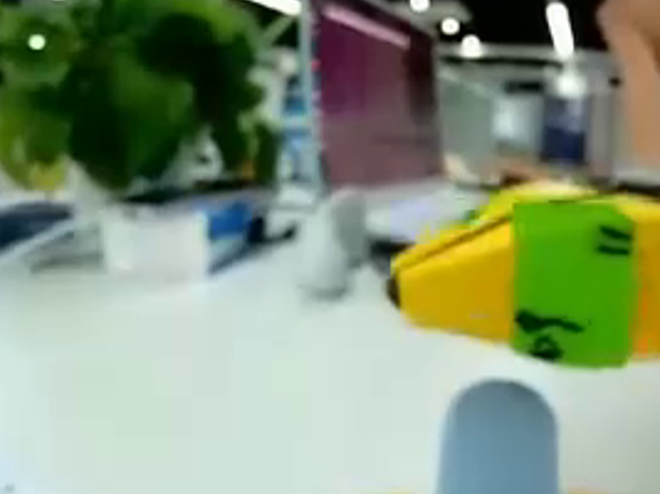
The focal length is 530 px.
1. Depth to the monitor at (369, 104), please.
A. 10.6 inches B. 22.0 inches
B.
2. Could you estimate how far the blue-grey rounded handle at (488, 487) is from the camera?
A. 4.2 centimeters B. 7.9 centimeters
B.
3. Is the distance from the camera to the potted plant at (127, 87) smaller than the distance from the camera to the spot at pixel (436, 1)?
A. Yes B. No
A.
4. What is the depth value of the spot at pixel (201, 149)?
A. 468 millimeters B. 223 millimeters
A.
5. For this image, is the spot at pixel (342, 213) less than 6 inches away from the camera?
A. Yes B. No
B.
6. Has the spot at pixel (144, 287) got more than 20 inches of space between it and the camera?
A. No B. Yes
A.
